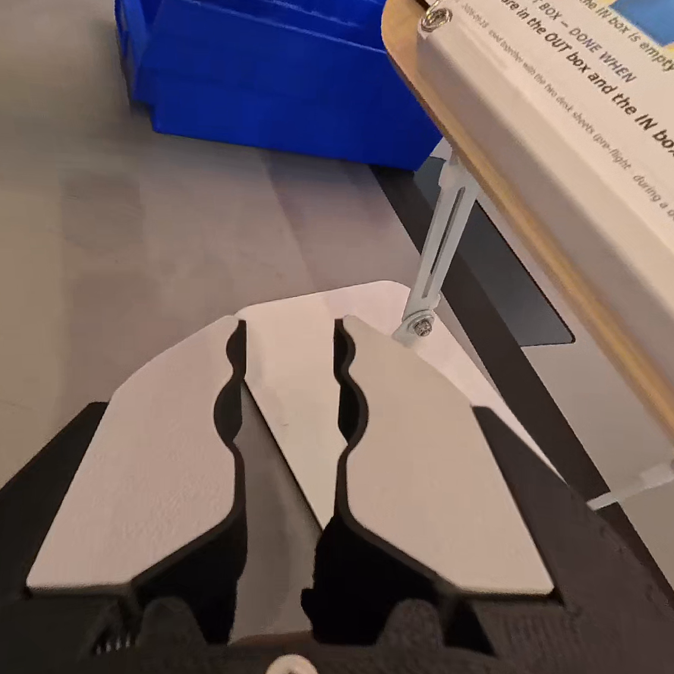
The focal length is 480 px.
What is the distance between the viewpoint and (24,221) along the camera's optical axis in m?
0.274

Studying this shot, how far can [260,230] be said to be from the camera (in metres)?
0.356

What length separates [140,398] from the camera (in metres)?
0.091

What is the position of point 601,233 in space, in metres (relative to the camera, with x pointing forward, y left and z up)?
(0.134, -0.068, 0.027)

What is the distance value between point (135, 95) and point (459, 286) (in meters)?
0.292

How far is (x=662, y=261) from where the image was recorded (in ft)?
0.410

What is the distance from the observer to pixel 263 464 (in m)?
0.242

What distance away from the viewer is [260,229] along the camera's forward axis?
0.357m

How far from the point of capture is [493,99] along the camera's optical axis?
0.533ft

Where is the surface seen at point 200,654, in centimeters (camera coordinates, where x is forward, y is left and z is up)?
(4.9, 1.5, -3.4)

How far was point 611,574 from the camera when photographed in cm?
6.8

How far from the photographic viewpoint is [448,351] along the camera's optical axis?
0.350 m

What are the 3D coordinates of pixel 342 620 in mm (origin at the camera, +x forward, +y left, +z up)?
(208, -1, -125)
